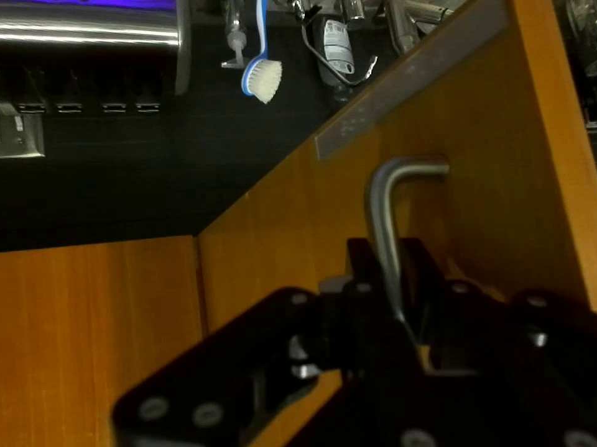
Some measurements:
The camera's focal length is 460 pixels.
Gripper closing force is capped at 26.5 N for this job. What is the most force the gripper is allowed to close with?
The gripper may close with at most 26.5 N.
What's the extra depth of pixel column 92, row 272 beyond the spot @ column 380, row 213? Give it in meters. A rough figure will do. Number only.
0.32
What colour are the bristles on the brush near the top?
The bristles are an off-white, cream colour.
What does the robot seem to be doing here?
Opening or closing a cabinet door
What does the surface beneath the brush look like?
It is a dark, nearly black countertop.
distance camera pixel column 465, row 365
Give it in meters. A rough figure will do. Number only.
0.10
